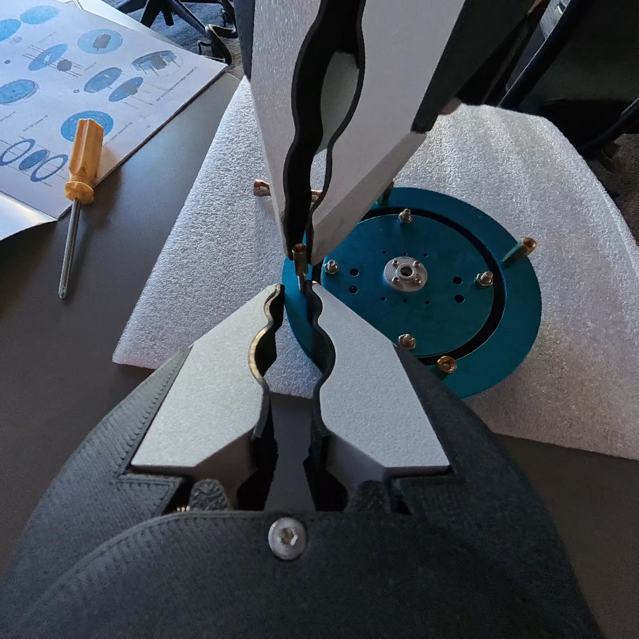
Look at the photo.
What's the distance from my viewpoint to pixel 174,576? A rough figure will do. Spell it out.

five centimetres

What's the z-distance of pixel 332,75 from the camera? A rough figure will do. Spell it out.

twelve centimetres

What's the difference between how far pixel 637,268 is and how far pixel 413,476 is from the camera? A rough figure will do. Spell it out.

thirteen centimetres

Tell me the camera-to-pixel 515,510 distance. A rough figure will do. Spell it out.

six centimetres

